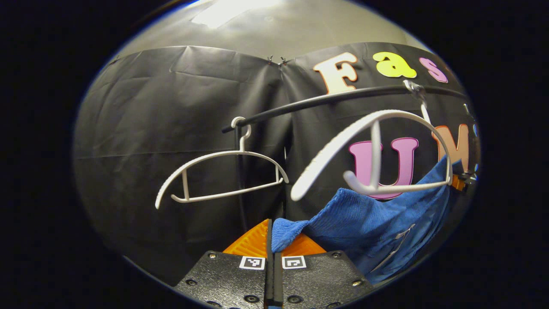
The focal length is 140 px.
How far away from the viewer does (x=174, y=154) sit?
0.347m

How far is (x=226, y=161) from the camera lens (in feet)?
1.527

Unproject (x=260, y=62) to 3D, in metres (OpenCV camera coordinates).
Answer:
(-0.098, -0.744, 0.746)

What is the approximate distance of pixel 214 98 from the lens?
0.484 meters

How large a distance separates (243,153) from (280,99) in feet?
2.054

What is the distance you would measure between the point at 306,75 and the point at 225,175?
809mm

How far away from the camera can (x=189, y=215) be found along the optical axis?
33.4cm

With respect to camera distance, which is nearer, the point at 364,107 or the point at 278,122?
the point at 364,107

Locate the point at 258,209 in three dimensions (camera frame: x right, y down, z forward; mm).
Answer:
(-64, 250, 534)

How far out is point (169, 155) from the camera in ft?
1.092

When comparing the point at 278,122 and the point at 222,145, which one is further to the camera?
the point at 278,122

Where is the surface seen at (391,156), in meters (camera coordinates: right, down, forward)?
(0.464, -0.001, 0.394)

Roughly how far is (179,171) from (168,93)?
0.430 metres

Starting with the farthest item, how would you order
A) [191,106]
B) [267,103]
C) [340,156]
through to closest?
[267,103] → [340,156] → [191,106]

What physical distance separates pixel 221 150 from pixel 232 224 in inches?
12.10

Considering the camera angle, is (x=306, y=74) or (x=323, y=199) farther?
(x=306, y=74)

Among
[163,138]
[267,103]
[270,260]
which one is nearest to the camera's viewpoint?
[270,260]

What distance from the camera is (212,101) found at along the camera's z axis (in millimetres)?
474

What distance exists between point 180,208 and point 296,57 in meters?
1.251

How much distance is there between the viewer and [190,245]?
0.297 m

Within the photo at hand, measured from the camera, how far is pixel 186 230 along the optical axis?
31.0 cm

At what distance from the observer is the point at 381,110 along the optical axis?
42.1cm

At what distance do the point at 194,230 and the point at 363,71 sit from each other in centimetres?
105.6
